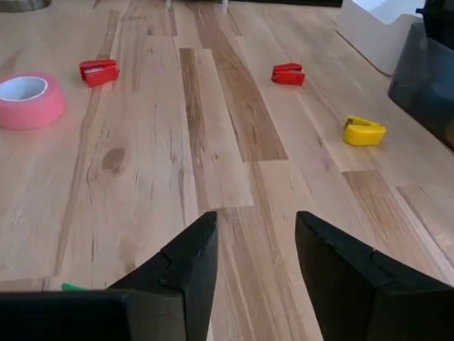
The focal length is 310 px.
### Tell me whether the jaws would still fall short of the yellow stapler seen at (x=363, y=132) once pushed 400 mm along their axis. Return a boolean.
False

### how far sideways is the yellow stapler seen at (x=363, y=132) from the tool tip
Roughly 4.6 in to the right.

